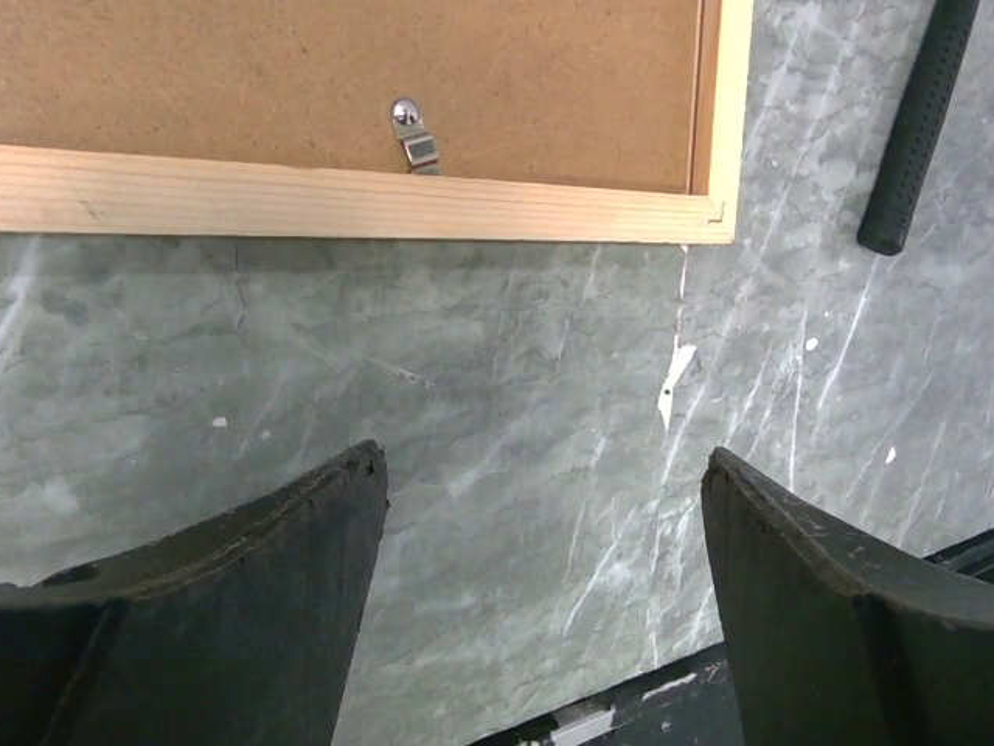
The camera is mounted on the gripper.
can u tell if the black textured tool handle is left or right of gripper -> right
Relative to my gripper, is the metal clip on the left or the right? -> left
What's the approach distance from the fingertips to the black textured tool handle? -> 19.1 cm
